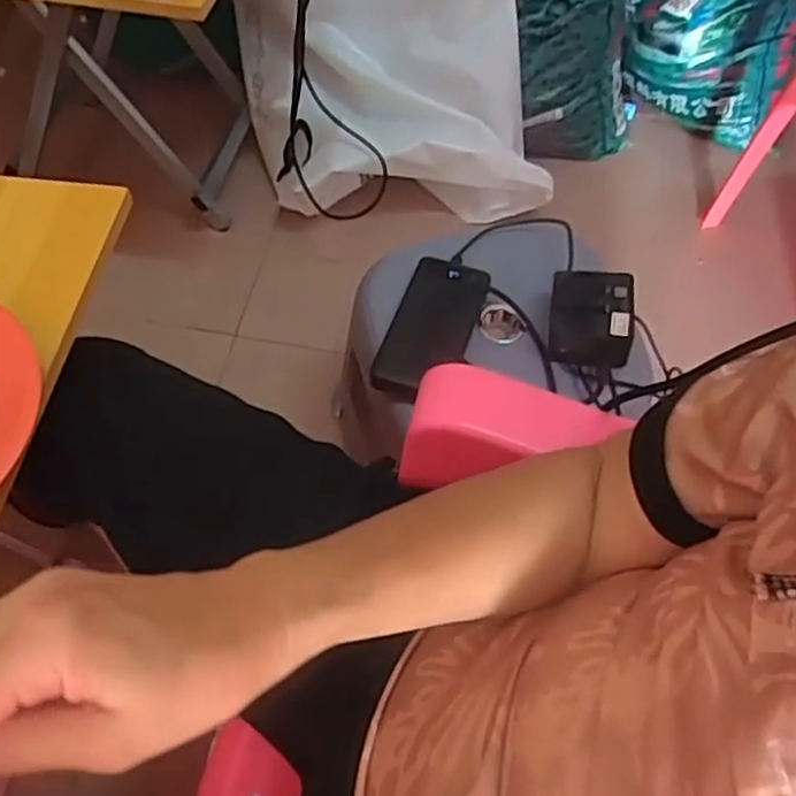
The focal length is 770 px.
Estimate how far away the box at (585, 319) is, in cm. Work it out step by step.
Opposite edges: (591, 271), (591, 367)
Real size ~ 9.1 cm
Apparent size = 367 - 271 = 96 px
Depth = focal length * real size / apparent size = 770 * 9.1 / 96 = 73.0 cm
